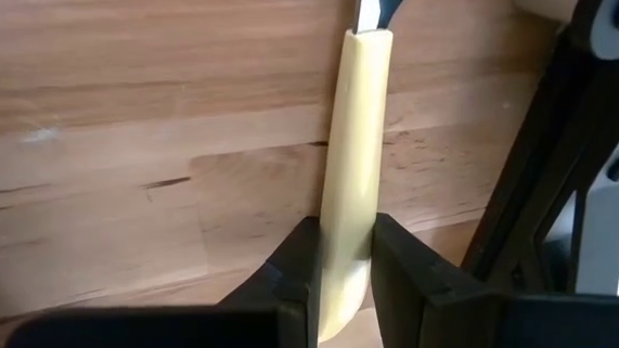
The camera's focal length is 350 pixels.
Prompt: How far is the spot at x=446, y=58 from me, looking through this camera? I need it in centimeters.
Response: about 8.5 centimeters

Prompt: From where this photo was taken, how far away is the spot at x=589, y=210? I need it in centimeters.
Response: about 9.9 centimeters

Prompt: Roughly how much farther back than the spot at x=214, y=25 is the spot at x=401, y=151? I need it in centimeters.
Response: about 3.3 centimeters

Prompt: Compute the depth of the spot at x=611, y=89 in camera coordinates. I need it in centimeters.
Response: about 8.7 centimeters

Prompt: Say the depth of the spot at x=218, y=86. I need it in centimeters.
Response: about 7.3 centimeters

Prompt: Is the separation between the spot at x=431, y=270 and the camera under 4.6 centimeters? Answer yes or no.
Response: no

